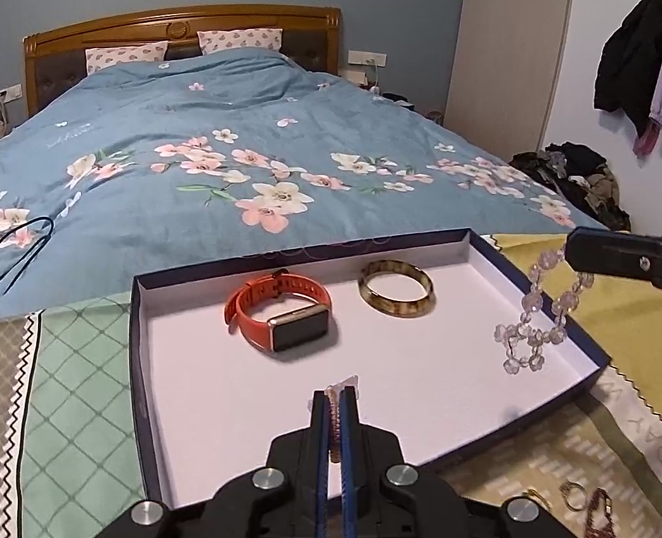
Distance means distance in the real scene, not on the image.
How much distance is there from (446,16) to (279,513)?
9.323ft

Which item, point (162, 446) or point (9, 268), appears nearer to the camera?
point (162, 446)

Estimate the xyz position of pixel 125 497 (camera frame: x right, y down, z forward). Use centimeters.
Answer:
(-10.4, 11.3, 15.2)

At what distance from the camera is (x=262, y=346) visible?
250mm

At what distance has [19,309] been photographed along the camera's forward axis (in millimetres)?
342

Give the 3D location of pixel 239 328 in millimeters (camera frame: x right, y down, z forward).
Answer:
(-63, 40, 262)

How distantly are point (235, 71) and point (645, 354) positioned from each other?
1815 millimetres

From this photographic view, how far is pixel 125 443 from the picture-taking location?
0.584 feet

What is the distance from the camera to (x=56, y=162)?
2.373 ft

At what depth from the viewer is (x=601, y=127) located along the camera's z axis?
1444mm

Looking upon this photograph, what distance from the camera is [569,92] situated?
5.159ft

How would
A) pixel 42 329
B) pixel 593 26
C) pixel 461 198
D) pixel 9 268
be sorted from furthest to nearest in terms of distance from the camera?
1. pixel 593 26
2. pixel 461 198
3. pixel 9 268
4. pixel 42 329

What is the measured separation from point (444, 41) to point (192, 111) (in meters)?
2.031

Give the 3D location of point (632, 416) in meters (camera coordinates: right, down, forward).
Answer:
(0.232, 0.107, 0.217)

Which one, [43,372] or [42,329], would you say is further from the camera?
[42,329]

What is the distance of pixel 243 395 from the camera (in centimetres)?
21.7

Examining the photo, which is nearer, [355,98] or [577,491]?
[577,491]

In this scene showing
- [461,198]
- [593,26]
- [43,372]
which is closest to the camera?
[43,372]

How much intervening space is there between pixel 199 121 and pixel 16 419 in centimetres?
87.2

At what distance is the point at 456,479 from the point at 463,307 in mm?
155

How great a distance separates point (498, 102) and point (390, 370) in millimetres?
2331

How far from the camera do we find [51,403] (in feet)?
0.616

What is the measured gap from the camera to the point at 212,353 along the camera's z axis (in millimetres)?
240
